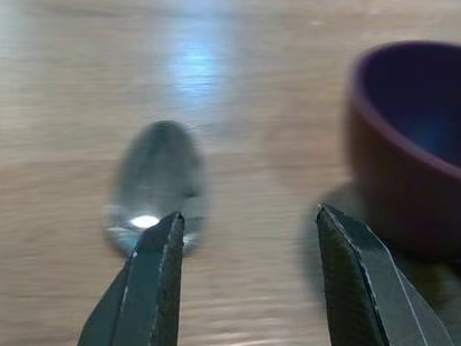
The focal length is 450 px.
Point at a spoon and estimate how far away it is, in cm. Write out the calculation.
Location: (156, 188)
Edge pixels: (112, 188), (204, 188)
Size in pixels = 204 - 112 = 92 px
True size ~ 3.8 cm
Depth = focal length * true size / size in pixels = 450 * 3.8 / 92 = 18.6 cm
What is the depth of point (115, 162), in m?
0.22
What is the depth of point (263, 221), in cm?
19.7
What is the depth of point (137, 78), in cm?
27.6
